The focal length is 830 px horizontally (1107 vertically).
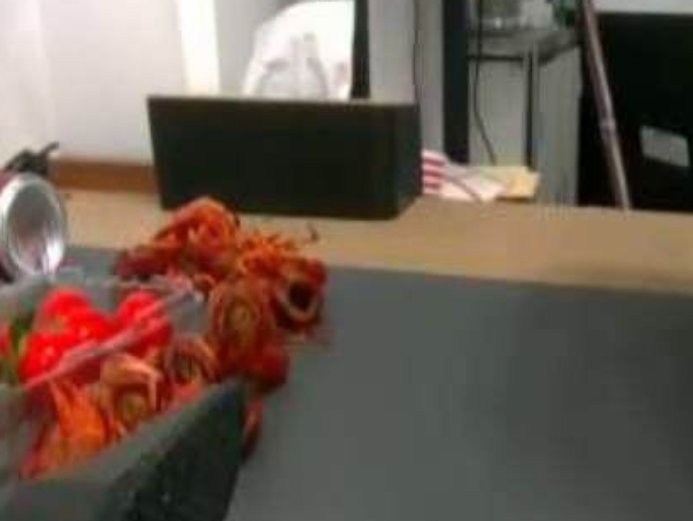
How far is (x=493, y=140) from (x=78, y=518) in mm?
1799

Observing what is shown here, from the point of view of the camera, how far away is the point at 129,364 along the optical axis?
0.379 meters

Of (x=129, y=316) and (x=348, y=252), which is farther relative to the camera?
(x=348, y=252)

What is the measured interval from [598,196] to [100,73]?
2132 millimetres

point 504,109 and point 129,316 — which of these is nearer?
point 129,316

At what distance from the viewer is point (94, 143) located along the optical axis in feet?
2.998

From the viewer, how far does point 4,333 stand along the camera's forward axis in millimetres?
428

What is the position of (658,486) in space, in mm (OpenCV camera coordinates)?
(124, 67, 308)

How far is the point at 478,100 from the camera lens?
1.800 m

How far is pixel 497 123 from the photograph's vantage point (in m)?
1.835

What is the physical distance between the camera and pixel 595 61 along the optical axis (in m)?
2.517

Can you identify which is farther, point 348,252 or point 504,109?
point 504,109

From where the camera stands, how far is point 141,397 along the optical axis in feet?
1.199

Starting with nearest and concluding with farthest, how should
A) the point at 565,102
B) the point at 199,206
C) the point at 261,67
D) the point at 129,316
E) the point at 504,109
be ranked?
the point at 129,316
the point at 199,206
the point at 261,67
the point at 504,109
the point at 565,102

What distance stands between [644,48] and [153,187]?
2.130 meters

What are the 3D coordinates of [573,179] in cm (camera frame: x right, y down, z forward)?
(74.8, -20.5, 264.5)

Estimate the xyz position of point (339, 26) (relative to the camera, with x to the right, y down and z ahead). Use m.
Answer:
(-0.002, -0.157, 0.773)

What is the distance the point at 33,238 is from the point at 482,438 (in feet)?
1.206

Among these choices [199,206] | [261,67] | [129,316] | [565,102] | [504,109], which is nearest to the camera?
[129,316]

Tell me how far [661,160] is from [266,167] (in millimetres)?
2199

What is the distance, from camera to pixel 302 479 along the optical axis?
345 millimetres

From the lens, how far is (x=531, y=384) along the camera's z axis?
406 mm

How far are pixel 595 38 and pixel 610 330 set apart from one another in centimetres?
219.7
